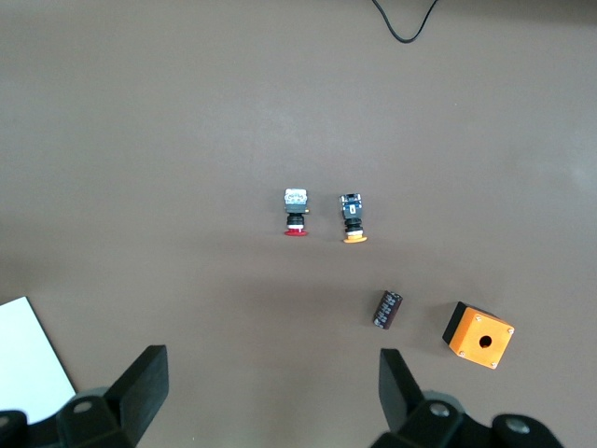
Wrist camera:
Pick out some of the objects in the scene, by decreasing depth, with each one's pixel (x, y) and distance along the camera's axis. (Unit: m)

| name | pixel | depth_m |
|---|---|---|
| black cylindrical capacitor | [390, 302] | 0.617 |
| yellow push button switch | [475, 334] | 0.585 |
| white sheet | [34, 382] | 0.584 |

